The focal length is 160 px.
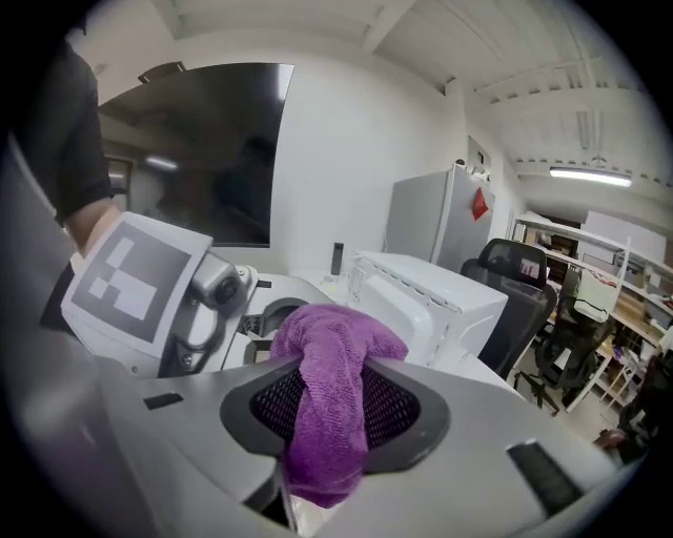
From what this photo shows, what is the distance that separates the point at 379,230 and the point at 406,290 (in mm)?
948

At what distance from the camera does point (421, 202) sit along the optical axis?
2.797ft

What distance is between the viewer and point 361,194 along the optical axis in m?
1.069

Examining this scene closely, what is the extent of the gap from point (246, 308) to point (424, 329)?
0.298 m

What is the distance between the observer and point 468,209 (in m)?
0.699

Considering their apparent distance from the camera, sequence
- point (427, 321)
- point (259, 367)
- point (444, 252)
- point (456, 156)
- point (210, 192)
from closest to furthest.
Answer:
point (259, 367) < point (427, 321) < point (210, 192) < point (444, 252) < point (456, 156)

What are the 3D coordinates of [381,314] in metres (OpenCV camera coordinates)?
(0.114, 0.116, 0.401)

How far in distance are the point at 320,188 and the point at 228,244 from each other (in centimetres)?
72.4

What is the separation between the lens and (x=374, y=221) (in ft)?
3.824

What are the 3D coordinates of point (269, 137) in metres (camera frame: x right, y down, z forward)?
(-0.219, -0.430, 0.397)

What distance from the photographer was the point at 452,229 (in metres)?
0.714

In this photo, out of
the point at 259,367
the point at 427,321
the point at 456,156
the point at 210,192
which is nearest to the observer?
the point at 259,367

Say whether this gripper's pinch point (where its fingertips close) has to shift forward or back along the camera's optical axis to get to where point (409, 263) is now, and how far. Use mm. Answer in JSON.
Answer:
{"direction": "forward", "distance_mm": 411}

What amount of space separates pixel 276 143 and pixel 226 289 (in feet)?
1.817

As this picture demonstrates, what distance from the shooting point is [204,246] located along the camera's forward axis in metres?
0.082

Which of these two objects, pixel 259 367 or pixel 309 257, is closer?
pixel 259 367

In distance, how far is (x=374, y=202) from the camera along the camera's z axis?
1116 millimetres

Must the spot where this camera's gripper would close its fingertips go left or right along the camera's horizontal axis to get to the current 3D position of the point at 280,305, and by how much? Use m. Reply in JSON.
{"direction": "left", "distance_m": 0.039}

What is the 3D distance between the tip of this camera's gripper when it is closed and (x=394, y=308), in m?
0.271

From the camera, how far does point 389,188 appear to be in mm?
1105

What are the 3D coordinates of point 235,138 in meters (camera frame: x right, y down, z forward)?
(-0.322, -0.416, 0.358)

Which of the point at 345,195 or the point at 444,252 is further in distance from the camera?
the point at 345,195

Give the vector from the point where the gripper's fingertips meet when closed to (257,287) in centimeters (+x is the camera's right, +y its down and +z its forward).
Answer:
(-5.9, -3.9, 1.5)

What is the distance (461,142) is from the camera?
37.52 inches

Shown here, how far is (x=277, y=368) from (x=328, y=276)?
97.5 cm

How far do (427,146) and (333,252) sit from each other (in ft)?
4.069

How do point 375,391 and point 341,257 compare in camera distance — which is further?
point 341,257
